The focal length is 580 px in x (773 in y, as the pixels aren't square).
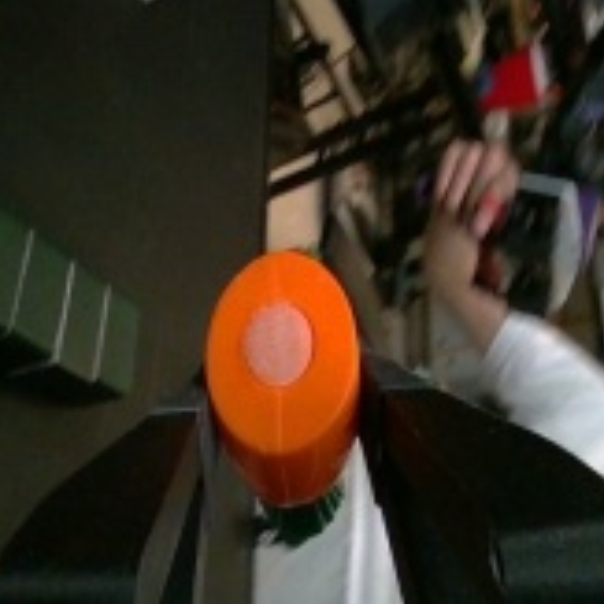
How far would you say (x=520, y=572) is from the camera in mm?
72

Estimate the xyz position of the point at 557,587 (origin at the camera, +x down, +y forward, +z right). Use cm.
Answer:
(2.6, 7.2, 3.1)

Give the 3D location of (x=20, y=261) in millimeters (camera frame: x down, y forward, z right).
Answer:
(-12, 225, -112)

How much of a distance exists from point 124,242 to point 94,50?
0.271ft

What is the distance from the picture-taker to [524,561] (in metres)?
0.072

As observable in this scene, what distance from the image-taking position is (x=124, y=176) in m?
0.331

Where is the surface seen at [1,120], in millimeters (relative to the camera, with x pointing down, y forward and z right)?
(-64, 262, -140)

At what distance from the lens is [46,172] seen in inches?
11.09

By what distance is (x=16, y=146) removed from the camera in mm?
268

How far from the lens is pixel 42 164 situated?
28.0 centimetres

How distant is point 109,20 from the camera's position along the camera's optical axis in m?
0.332

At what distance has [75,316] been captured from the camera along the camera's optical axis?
24.7cm

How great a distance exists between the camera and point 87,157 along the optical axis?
0.306m
